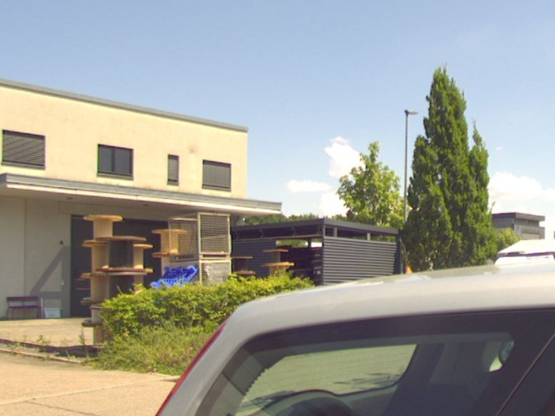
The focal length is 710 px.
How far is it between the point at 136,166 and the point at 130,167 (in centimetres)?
27

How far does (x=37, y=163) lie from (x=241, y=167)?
9.91 meters

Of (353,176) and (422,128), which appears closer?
(422,128)

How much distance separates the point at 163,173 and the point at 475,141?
46.8 feet

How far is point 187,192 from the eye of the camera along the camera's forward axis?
33.9 metres

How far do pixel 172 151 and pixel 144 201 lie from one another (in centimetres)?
500

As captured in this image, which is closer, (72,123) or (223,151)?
(72,123)

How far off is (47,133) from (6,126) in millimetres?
1614

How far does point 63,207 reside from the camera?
99.2 ft

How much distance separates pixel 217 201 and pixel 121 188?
166 inches

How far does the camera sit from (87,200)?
28615 millimetres

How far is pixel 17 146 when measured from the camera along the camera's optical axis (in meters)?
29.4

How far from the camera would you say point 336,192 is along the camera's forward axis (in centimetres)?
3566

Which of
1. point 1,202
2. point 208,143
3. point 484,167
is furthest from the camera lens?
point 208,143

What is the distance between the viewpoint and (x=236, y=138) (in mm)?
35836

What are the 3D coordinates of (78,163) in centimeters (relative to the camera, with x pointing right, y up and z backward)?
(-817, 173, -3075)

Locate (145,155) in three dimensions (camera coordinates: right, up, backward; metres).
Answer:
(-5.79, 2.24, -32.66)

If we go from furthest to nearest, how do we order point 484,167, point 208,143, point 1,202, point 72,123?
point 208,143, point 72,123, point 1,202, point 484,167

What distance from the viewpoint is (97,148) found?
1238 inches

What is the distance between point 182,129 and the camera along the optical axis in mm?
33998

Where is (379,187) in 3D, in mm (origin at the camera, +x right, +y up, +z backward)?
(4882, 972, -33573)

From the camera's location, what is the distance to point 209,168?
114ft

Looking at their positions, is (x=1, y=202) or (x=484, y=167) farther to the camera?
(x=1, y=202)
